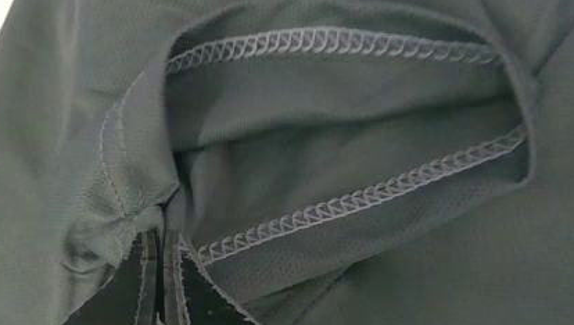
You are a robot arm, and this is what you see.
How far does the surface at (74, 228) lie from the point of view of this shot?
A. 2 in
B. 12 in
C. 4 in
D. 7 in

D. 7 in

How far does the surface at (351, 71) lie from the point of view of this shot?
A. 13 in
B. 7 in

B. 7 in

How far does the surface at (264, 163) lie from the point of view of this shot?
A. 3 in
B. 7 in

B. 7 in

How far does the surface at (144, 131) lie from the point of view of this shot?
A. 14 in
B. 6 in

B. 6 in

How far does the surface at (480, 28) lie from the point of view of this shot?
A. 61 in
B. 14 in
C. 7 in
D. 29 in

C. 7 in

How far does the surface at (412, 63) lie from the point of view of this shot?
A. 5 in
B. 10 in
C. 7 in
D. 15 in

C. 7 in

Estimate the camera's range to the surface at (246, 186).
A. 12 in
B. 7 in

B. 7 in

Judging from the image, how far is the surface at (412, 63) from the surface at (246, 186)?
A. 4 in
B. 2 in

B. 2 in

